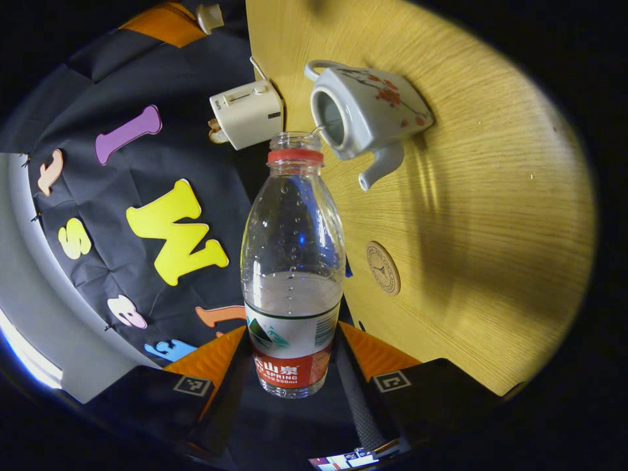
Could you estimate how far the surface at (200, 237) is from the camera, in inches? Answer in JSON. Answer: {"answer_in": 22.6}
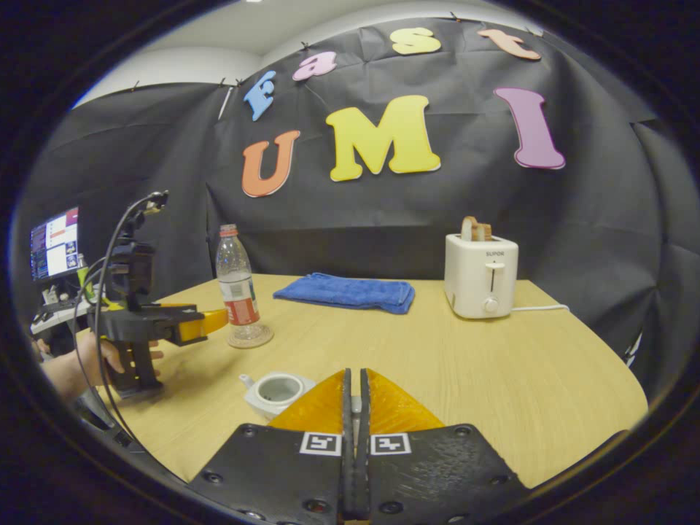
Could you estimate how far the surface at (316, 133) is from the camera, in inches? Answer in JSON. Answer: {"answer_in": 33.3}
